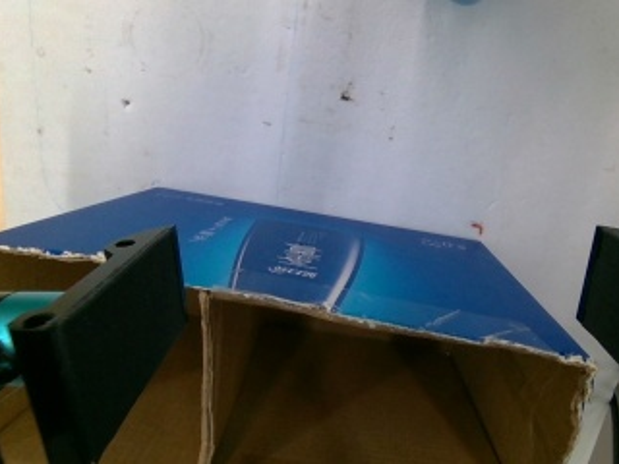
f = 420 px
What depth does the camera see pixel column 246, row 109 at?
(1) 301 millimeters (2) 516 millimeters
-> 1
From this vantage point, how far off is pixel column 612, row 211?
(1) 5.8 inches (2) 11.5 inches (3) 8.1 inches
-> 2
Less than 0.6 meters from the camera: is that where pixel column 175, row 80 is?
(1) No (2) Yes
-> 2
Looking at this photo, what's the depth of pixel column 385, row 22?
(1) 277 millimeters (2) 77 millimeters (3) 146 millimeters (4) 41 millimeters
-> 1
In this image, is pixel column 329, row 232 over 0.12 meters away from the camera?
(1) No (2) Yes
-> 2
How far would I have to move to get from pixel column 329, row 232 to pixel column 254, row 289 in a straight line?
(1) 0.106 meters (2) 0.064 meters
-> 1
